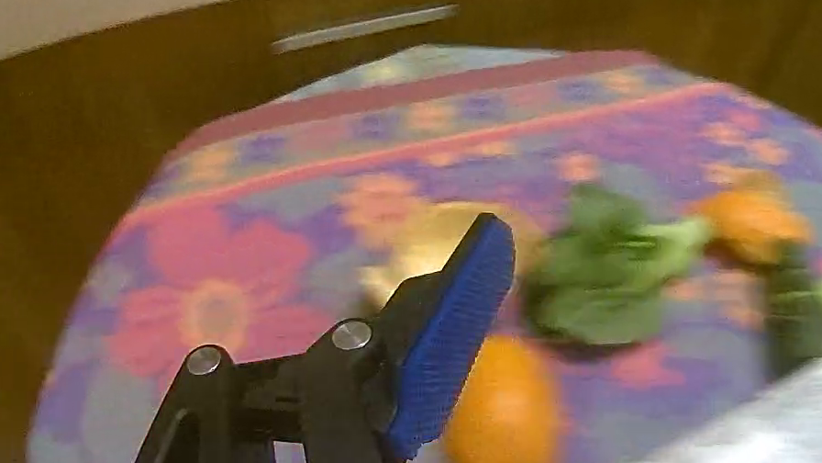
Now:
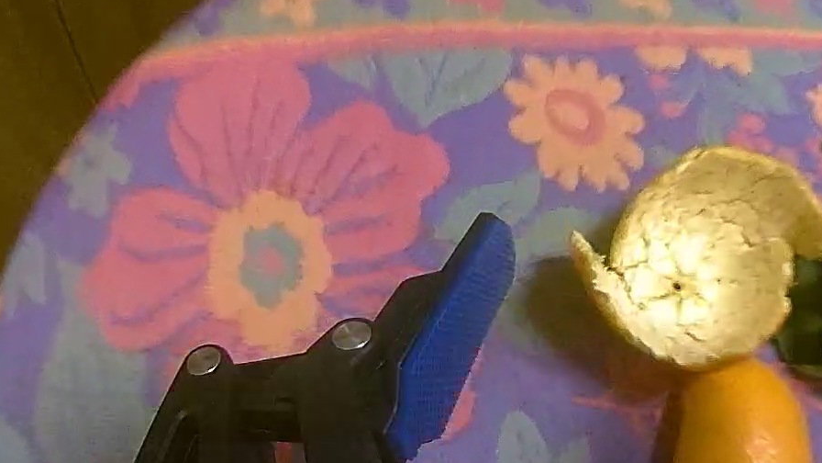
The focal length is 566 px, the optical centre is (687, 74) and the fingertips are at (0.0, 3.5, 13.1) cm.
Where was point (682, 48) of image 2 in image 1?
[457, 149]
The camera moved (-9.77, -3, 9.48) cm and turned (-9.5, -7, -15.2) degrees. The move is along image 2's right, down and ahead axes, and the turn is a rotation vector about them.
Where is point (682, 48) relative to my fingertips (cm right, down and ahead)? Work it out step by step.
Match in image 1: (457, 149)
Lens distortion: too large to triangulate
Depth ≈ 24.2 cm
Right of the camera = (x - centre x) * depth / focal length = (682 - 687) * 24.2 / 566 = -0.2 cm
Down from the camera = (y - centre y) * depth / focal length = (48 - 74) * 24.2 / 566 = -1.1 cm
Offset = (right, down, depth) - fingertips = (-0.2, -1.1, 24.2) - (0.0, 3.5, 13.1) = (-0.2, -4.6, 11.1) cm
Between the fingers? no
